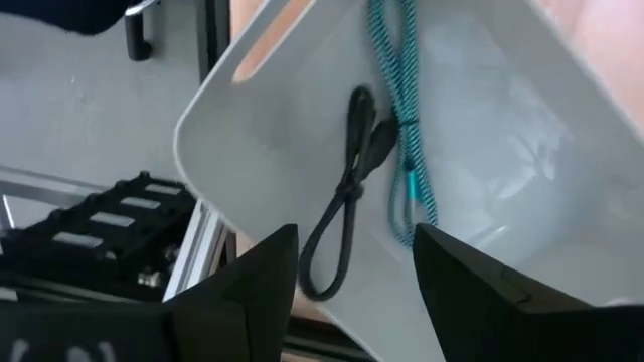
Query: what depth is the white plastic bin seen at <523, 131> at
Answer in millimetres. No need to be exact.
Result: 173 millimetres.
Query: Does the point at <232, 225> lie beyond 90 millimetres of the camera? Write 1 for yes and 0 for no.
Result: 1
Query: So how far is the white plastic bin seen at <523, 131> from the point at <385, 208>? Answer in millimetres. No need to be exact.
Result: 87 millimetres.
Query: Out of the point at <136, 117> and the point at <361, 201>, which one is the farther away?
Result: The point at <136, 117>.
